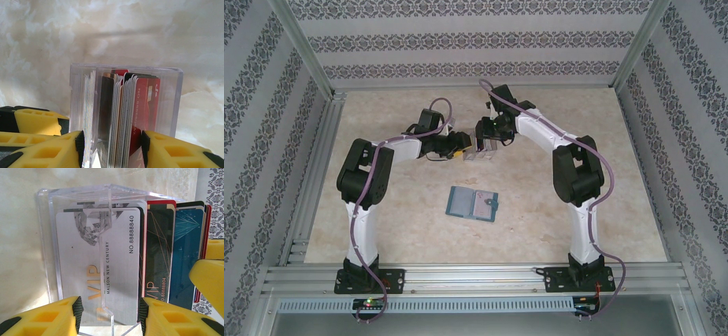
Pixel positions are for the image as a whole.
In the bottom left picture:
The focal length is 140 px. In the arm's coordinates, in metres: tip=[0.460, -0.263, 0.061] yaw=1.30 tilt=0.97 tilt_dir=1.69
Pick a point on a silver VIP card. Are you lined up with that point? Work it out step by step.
Silver VIP card: pixel (119, 255)
Going straight down, the gripper lands at: (96, 298)
Error right in the image ~ 0.008 m
Error up in the image ~ 0.032 m
Image right, in the arm's axes = (cos(yaw), sin(yaw)) = (cos(1.30), sin(1.30)) = (0.267, 0.964)
Image up, in the arm's axes = (-sin(yaw), cos(yaw)) = (-0.964, 0.267)
Move = error right * image right + error up * image up = 0.008 * (0.267, 0.964) + 0.032 * (-0.964, 0.267) = (-0.029, 0.016) m
Goal = tip + move = (0.460, -0.263) + (-0.029, 0.016) = (0.431, -0.247) m
Length of the move = sqrt((-0.029)**2 + 0.016**2) = 0.033 m
Lined up (within 0.02 m)? 0.033 >= 0.02, so no
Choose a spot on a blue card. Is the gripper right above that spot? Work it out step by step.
Blue card: pixel (187, 255)
Going straight down, the gripper lands at: (96, 298)
Error right in the image ~ 0.055 m
Error up in the image ~ 0.030 m
Image right, in the arm's axes = (cos(yaw), sin(yaw)) = (cos(1.30), sin(1.30)) = (0.267, 0.964)
Image up, in the arm's axes = (-sin(yaw), cos(yaw)) = (-0.964, 0.267)
Move = error right * image right + error up * image up = 0.055 * (0.267, 0.964) + 0.030 * (-0.964, 0.267) = (-0.014, 0.061) m
Goal = tip + move = (0.460, -0.263) + (-0.014, 0.061) = (0.446, -0.202) m
Length of the move = sqrt((-0.014)**2 + 0.061**2) = 0.063 m
Lined up (within 0.02 m)? 0.063 >= 0.02, so no
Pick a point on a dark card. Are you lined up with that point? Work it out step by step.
Dark card: pixel (159, 248)
Going straight down, the gripper lands at: (96, 298)
Error right in the image ~ 0.037 m
Error up in the image ~ 0.036 m
Image right, in the arm's axes = (cos(yaw), sin(yaw)) = (cos(1.30), sin(1.30)) = (0.267, 0.964)
Image up, in the arm's axes = (-sin(yaw), cos(yaw)) = (-0.964, 0.267)
Move = error right * image right + error up * image up = 0.037 * (0.267, 0.964) + 0.036 * (-0.964, 0.267) = (-0.025, 0.045) m
Goal = tip + move = (0.460, -0.263) + (-0.025, 0.045) = (0.435, -0.218) m
Length of the move = sqrt((-0.025)**2 + 0.045**2) = 0.051 m
Lined up (within 0.02 m)? 0.051 >= 0.02, so no
